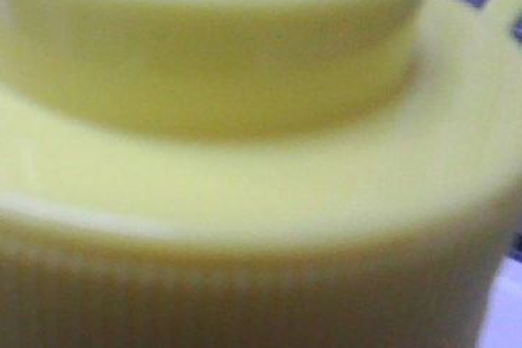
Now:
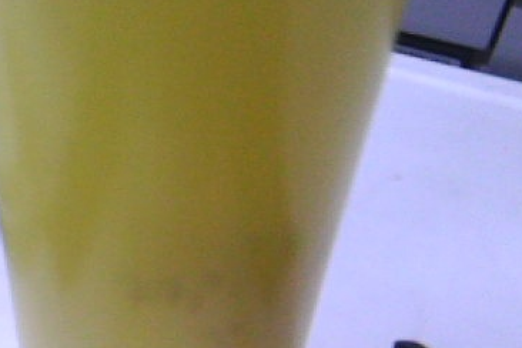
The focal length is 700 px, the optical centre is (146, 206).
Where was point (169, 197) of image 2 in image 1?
out of view
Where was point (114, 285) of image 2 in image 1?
out of view
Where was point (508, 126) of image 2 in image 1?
out of view
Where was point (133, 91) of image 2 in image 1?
out of view
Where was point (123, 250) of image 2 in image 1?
out of view
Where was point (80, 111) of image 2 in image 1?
out of view
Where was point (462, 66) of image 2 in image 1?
out of view
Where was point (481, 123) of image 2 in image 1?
out of view
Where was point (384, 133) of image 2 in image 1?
out of view
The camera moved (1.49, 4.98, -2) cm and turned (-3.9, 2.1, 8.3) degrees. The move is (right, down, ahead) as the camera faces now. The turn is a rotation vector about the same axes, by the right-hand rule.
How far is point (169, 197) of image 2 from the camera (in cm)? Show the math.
Match in image 1: out of view, so can't triangulate
Estimated depth ~ 9.7 cm
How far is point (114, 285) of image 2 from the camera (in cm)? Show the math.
Match in image 1: out of view, so can't triangulate
Estimated depth ~ 10.8 cm
